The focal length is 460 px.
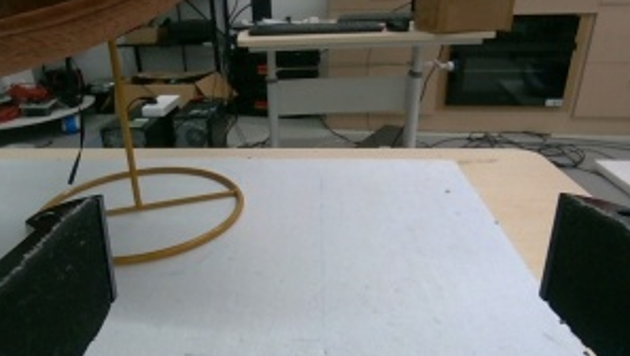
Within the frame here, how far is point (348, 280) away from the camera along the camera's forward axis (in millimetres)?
272

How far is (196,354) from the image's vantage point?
0.703ft

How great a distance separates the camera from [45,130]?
2745mm

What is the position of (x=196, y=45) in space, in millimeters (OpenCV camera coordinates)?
(-845, -936, 3233)

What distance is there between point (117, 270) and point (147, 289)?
0.098ft

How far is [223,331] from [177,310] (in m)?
0.032

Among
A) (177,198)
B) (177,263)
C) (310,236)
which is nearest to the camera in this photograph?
(177,263)

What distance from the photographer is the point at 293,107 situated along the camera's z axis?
2007 mm

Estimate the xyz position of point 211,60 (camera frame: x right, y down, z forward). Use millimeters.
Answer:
(-755, -847, 3303)

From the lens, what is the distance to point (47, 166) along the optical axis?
0.442m

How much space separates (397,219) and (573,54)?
2652 mm

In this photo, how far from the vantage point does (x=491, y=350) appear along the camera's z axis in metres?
0.222

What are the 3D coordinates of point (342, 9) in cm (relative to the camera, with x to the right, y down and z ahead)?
(14.2, -91.3, 255.3)

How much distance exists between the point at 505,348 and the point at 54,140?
116.28 inches

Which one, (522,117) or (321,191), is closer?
(321,191)

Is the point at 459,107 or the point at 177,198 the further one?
the point at 459,107

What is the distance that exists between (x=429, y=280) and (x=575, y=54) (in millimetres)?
2716

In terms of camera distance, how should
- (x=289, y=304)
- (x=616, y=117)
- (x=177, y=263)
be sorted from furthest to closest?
(x=616, y=117) > (x=177, y=263) > (x=289, y=304)

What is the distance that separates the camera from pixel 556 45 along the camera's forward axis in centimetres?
257.2

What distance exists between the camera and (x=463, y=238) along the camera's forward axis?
12.58 inches

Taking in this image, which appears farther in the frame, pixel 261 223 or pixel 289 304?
pixel 261 223

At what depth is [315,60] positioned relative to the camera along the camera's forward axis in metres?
2.630

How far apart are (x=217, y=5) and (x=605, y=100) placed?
2.466 metres
